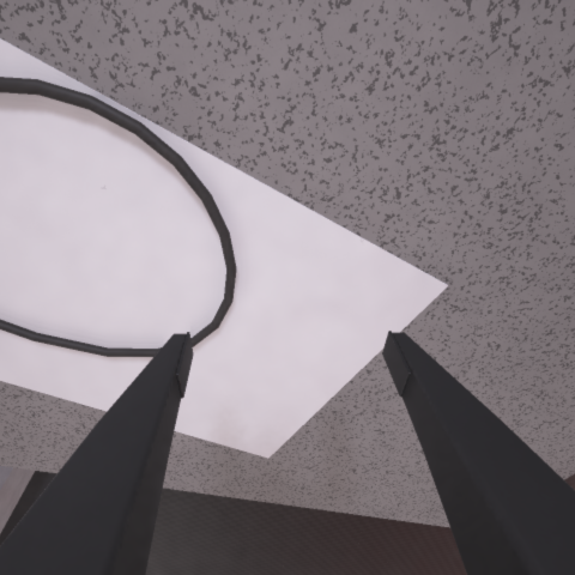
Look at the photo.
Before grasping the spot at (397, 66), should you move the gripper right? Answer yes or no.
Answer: Yes.
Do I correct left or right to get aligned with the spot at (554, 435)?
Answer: right
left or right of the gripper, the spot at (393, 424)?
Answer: right
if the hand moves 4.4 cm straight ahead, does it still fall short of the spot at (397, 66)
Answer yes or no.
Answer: Yes.
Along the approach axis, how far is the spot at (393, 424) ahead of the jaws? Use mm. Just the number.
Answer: 81
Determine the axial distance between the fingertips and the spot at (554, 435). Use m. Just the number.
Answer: 0.080
